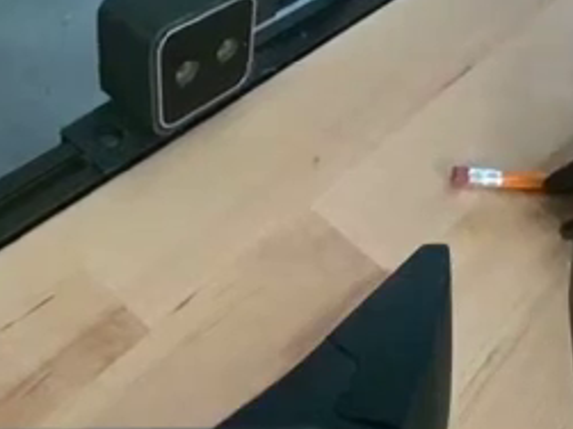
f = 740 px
Please give distance of the pencil at pixel (526, 181) from the spot at (407, 277). Give it in millimeters. Answer in JSON. -> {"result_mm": 214}
which is nearer, the spot at (309, 67) or the spot at (327, 357)
Answer in JSON. -> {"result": "spot at (327, 357)"}
How far back from the lens is the spot at (407, 277), in millimeters? Answer in JSON. -> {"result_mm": 92}
Based on this photo, what's the distance between the spot at (309, 67) and the spot at (147, 81), in millimeters? Answer in JSON. -> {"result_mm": 83}
